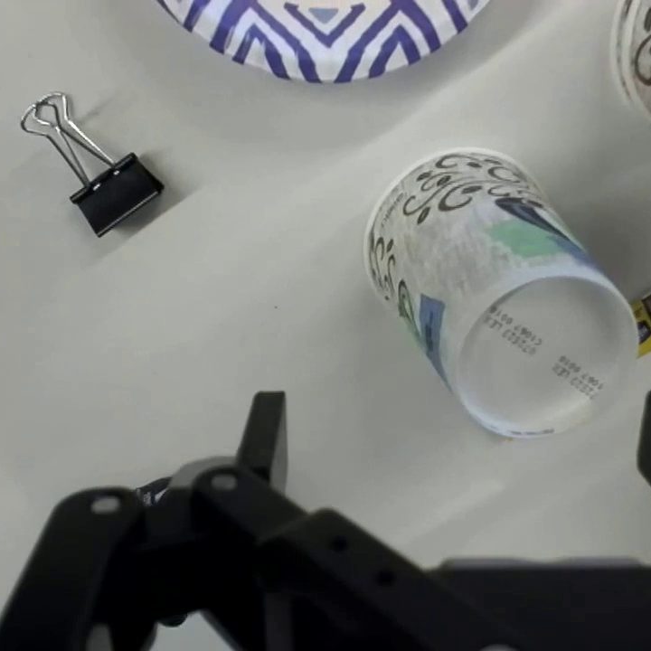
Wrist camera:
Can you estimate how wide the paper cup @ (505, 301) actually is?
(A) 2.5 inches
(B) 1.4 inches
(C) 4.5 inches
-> (A)
